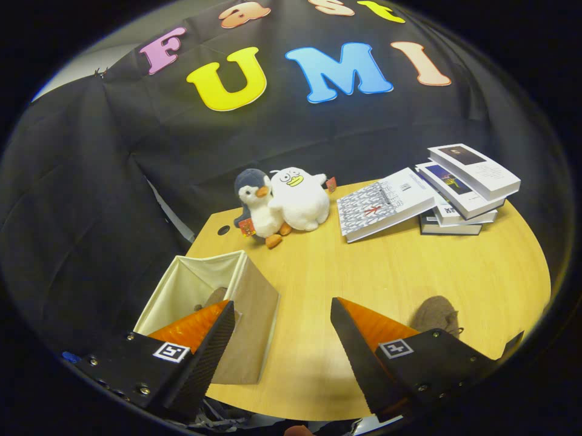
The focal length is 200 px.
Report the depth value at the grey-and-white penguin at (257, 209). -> around 52.2 centimeters
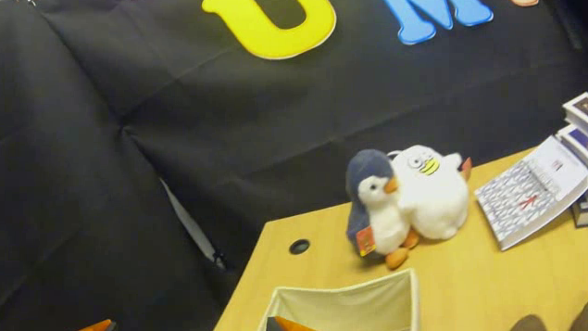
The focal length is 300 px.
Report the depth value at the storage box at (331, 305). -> around 35.0 centimeters
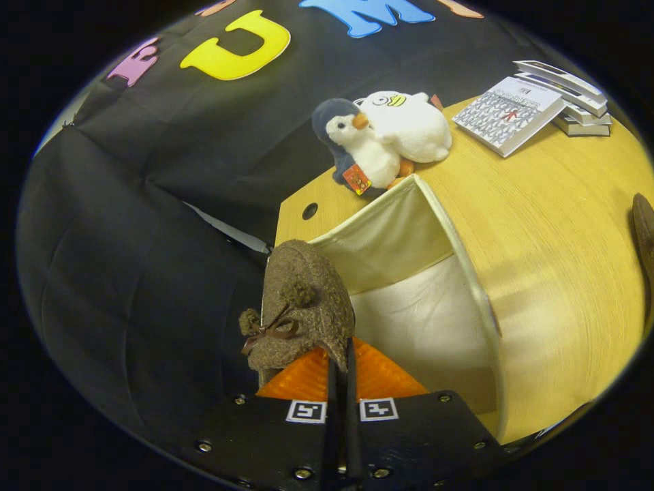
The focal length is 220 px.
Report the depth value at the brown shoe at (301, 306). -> around 14.0 centimeters
